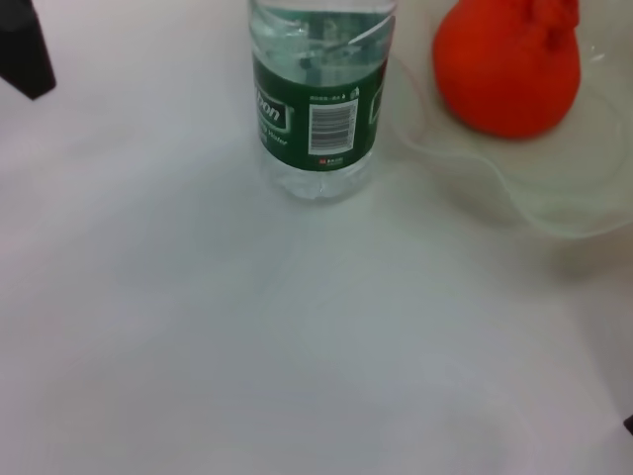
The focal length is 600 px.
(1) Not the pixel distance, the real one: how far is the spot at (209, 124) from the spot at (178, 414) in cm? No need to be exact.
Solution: 17
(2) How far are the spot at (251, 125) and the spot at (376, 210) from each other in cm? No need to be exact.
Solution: 9
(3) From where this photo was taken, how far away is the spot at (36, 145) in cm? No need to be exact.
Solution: 33
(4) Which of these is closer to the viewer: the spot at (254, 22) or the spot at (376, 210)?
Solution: spot at (254, 22)
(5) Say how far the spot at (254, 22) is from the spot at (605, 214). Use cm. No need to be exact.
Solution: 20
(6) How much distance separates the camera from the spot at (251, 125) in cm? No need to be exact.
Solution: 34
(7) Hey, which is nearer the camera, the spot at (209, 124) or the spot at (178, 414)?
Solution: spot at (178, 414)
